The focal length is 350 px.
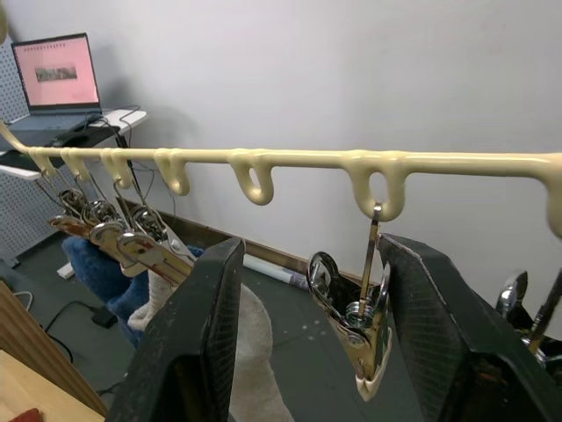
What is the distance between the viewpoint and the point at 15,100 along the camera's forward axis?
123.4 cm

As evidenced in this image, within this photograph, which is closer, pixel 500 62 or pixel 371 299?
pixel 371 299

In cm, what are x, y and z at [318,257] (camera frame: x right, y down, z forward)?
(1.2, 1.5, 11.1)

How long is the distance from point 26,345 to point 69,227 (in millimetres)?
400

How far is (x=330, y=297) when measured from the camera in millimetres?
105

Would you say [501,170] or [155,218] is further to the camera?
[155,218]

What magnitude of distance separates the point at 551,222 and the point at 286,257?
3.642 ft

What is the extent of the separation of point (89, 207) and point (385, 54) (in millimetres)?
694

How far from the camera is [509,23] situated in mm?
580

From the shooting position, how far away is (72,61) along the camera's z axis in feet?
3.562

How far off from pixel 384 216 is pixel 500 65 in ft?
2.343

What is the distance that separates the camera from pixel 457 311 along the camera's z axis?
2.50 inches

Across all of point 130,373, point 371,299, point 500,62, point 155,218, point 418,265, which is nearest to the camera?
point 130,373

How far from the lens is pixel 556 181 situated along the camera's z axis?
6.2cm

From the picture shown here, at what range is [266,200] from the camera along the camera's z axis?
0.316 feet

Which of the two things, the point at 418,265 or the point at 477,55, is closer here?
the point at 418,265

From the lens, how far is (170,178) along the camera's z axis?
118mm

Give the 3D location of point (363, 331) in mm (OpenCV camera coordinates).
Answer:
(24, 35, 97)

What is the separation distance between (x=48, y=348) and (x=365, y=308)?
55.2 cm

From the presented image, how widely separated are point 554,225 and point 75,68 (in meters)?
1.324

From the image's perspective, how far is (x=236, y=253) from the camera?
0.094 m

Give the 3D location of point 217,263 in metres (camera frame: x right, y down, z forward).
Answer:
(-0.015, 0.013, 0.082)

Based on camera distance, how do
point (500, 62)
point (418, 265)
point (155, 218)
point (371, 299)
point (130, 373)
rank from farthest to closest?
point (500, 62)
point (155, 218)
point (371, 299)
point (418, 265)
point (130, 373)
